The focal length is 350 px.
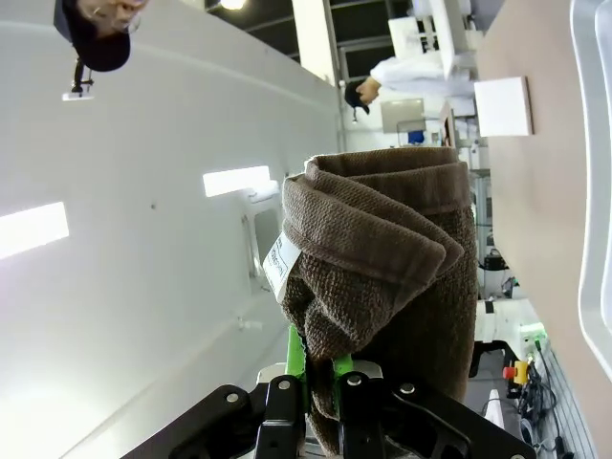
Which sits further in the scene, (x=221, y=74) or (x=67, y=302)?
(x=221, y=74)

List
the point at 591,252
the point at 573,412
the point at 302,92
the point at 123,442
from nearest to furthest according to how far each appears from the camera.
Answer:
the point at 591,252, the point at 573,412, the point at 123,442, the point at 302,92

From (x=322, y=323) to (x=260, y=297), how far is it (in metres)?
3.067

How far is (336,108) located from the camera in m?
5.305

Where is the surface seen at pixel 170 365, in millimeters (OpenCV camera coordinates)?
(-869, 836, 2034)

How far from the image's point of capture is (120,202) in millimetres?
1761

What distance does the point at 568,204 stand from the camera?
38.8 cm

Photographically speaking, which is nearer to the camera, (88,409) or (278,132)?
(88,409)

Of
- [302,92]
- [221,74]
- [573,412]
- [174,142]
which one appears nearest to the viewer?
[573,412]

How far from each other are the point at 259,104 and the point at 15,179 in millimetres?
2436

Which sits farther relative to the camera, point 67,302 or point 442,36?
point 442,36

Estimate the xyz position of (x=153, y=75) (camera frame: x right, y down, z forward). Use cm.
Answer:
(-99.1, -105.2, 196.1)

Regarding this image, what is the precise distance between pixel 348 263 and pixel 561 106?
462 mm

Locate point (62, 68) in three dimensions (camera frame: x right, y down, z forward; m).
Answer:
(-1.266, -0.876, 1.350)

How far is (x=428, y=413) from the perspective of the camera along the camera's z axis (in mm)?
83

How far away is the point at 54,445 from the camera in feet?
3.871

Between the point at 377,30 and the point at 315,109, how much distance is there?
2148 millimetres

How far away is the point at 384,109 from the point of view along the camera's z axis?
492.5 centimetres

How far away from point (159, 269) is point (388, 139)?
4110 millimetres

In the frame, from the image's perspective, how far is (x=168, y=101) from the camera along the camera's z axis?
210.5cm

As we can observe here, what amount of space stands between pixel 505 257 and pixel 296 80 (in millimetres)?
3802

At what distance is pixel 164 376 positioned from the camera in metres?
1.974

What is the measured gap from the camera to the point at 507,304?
84.1 centimetres
